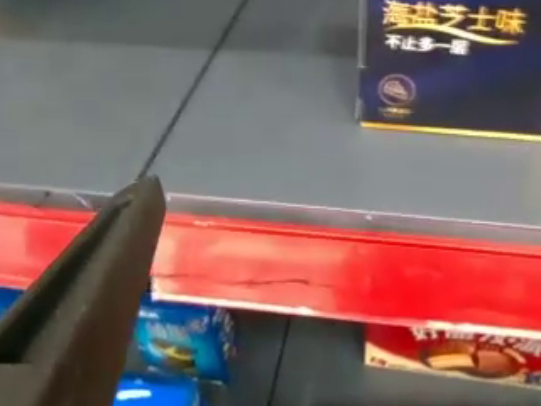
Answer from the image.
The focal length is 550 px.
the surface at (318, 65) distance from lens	13 inches
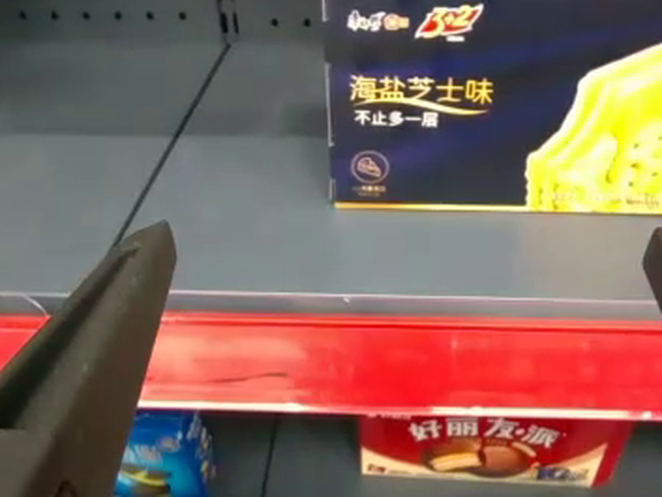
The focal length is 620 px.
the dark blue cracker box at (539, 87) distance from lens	10 inches
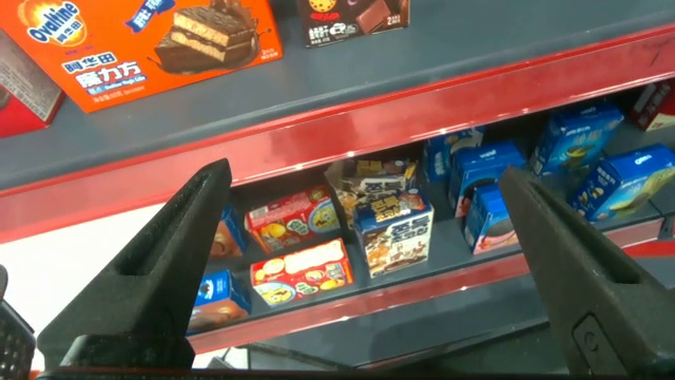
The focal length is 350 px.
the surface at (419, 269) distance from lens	24 inches
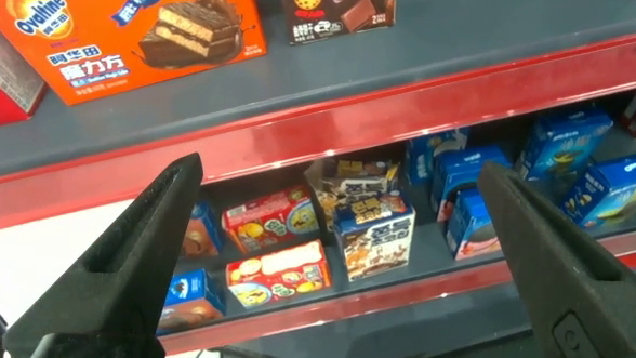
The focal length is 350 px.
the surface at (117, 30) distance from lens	12 inches
